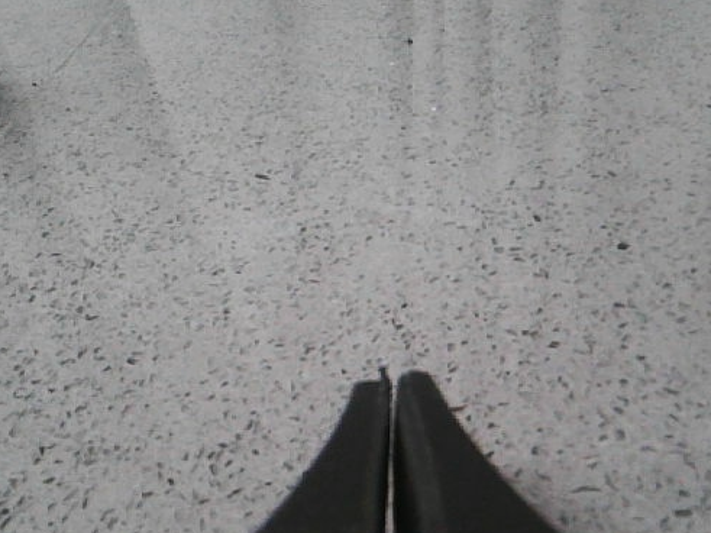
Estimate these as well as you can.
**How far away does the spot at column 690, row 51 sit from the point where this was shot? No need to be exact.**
Approximately 0.29 m.

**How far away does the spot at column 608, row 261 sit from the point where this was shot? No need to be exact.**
Approximately 0.20 m.

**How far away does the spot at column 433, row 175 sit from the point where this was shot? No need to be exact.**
Approximately 0.24 m.

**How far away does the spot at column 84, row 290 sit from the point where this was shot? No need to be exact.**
Approximately 0.22 m.

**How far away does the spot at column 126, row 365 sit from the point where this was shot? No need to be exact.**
Approximately 0.19 m.

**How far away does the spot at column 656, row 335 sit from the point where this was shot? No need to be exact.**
Approximately 0.17 m.

